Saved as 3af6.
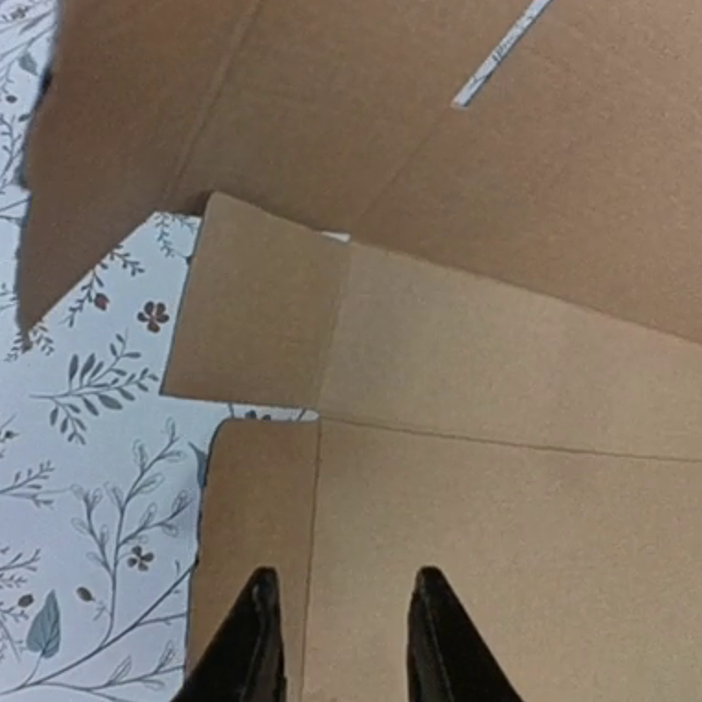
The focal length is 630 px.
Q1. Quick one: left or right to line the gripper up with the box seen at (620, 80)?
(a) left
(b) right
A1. b

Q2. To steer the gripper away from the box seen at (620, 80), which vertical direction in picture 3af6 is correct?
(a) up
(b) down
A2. b

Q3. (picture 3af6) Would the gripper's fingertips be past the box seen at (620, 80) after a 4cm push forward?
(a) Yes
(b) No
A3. b

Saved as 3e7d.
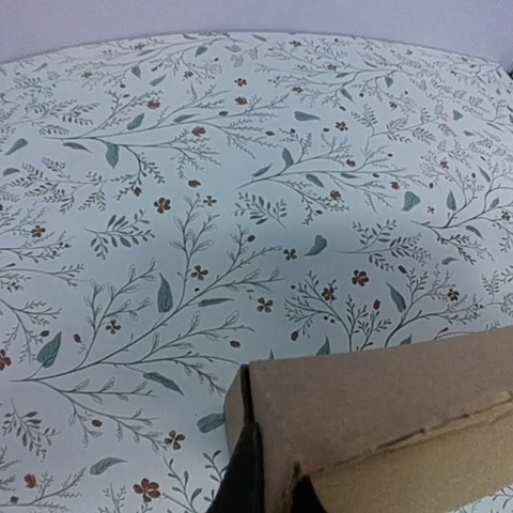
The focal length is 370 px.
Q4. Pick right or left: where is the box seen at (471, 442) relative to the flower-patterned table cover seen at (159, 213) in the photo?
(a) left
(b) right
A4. b

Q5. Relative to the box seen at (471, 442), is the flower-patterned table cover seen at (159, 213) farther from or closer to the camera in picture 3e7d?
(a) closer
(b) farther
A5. b

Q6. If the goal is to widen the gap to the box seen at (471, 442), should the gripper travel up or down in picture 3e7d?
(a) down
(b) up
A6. b

